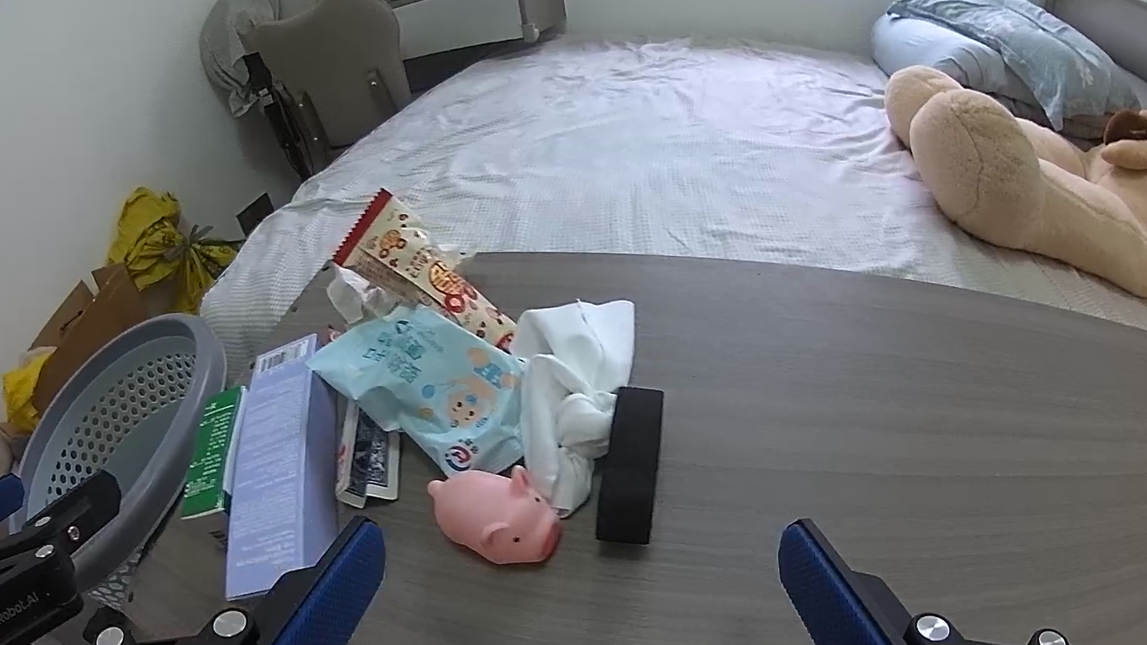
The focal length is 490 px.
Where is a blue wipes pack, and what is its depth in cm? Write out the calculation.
Pixel: (415, 370)
Edge pixels: (400, 429), (470, 333)
Size in pixels = sqrt((470 - 400)^2 + (429 - 333)^2) = 119 px
Real size ≈ 5.3 cm
Depth = focal length * real size / size in pixels = 490 * 5.3 / 119 = 21.8 cm
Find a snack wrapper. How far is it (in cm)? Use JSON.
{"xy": [388, 250], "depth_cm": 22.5}
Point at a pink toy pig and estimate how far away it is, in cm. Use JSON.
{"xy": [491, 514], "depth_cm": 17.0}
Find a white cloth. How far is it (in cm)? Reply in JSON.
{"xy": [580, 348], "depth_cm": 21.5}
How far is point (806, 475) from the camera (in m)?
0.192
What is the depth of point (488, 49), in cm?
127.0
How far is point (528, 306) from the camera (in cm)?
28.2
